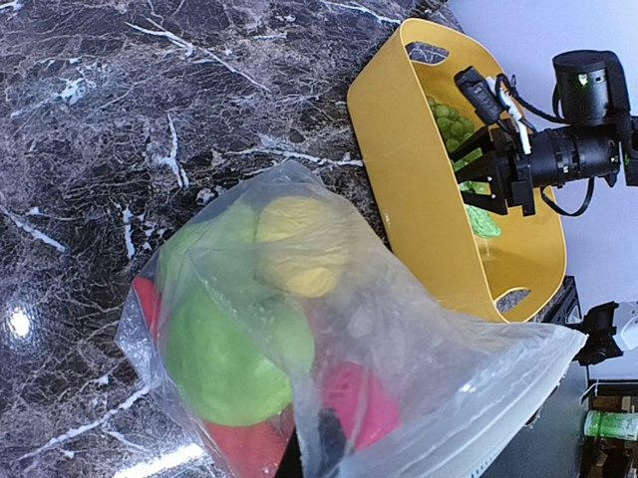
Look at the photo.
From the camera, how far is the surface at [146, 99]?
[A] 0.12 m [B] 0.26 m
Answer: B
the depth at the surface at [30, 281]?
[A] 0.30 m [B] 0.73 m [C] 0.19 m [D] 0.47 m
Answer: C
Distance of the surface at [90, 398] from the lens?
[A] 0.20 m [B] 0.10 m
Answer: A
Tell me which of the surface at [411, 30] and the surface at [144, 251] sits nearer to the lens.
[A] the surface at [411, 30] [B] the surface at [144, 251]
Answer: B
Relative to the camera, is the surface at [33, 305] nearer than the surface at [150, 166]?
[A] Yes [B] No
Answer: A
